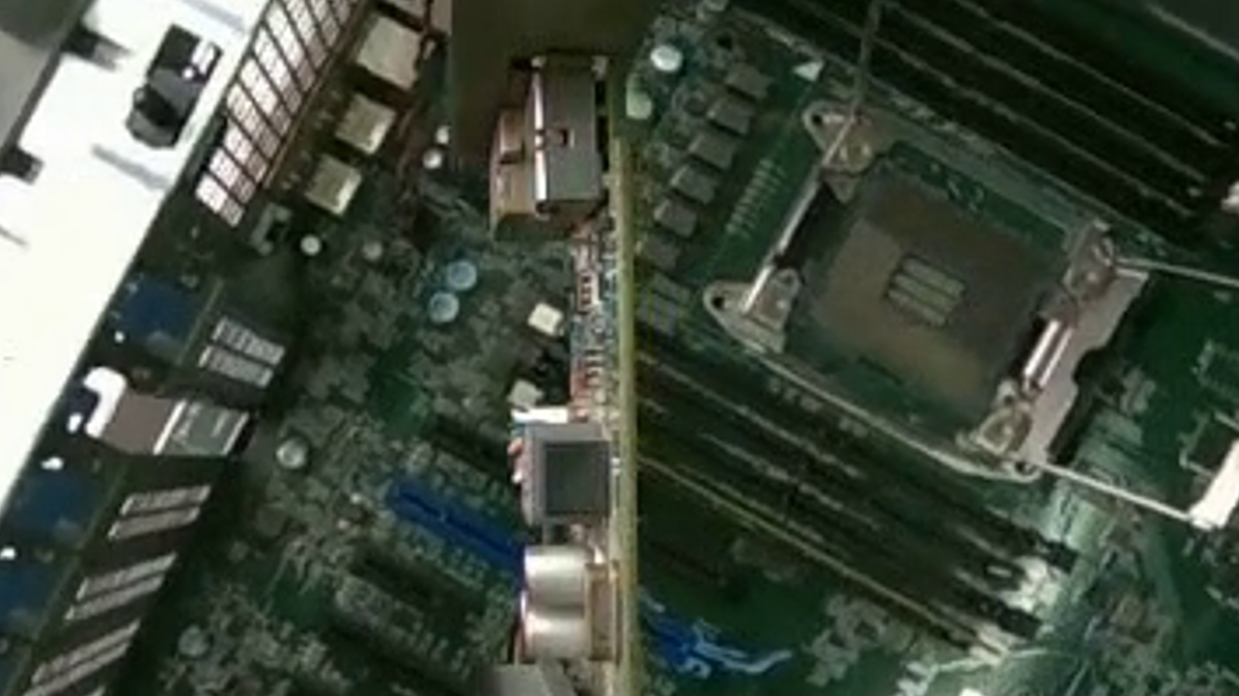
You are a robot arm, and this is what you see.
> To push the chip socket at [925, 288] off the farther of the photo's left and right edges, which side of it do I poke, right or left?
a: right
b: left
a
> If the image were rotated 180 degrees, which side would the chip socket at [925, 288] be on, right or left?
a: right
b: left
b
